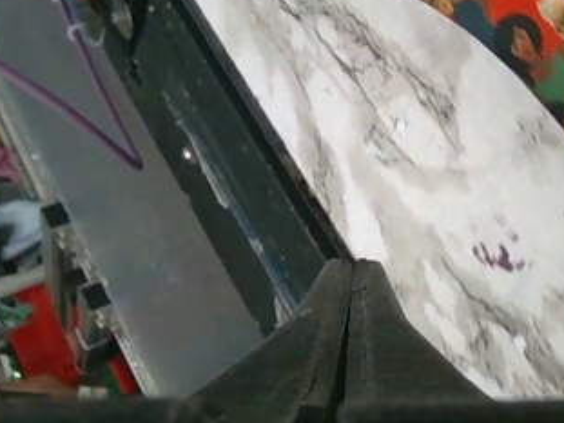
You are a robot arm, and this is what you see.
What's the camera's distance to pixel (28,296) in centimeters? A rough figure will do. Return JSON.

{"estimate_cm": 215}

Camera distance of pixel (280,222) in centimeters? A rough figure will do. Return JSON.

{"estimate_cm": 40}

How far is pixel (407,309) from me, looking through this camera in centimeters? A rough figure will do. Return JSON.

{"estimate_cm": 32}

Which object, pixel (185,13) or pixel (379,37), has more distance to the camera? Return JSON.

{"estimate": "pixel (185,13)"}

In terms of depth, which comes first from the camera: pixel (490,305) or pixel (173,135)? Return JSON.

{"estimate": "pixel (490,305)"}

